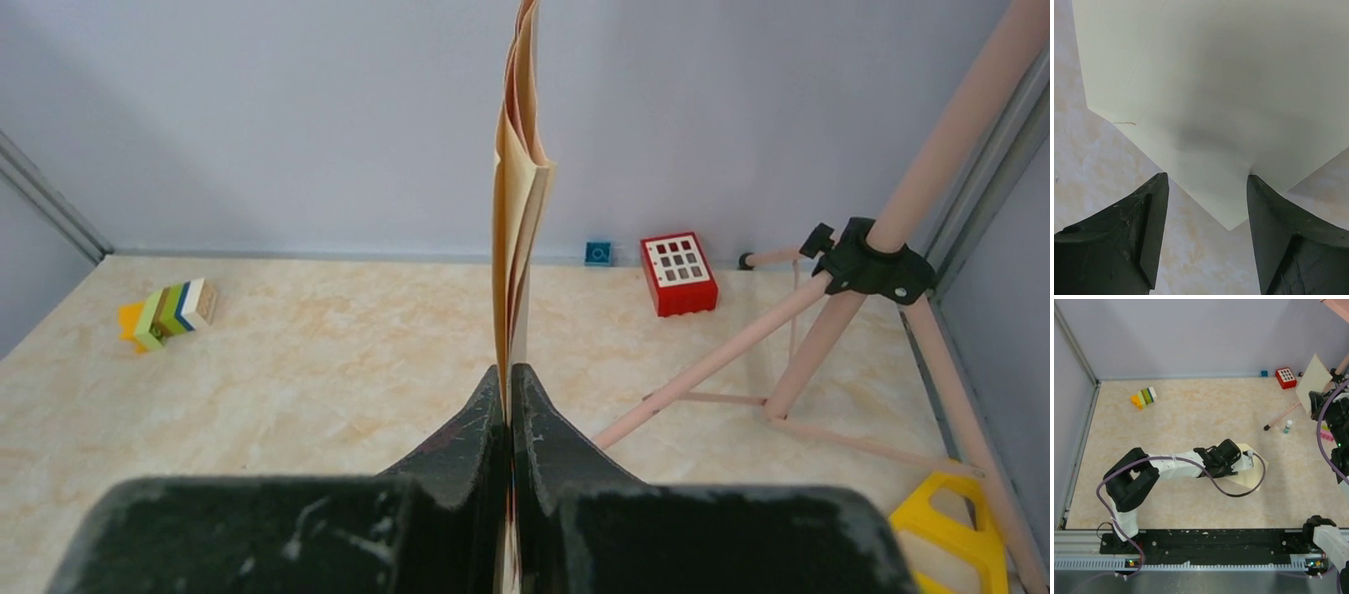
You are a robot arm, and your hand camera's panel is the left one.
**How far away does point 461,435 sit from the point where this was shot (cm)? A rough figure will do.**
9 cm

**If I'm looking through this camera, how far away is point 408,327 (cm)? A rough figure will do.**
64 cm

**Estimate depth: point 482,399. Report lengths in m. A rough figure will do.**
0.11 m

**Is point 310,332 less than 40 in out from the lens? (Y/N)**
Y

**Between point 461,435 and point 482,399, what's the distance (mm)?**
21 mm

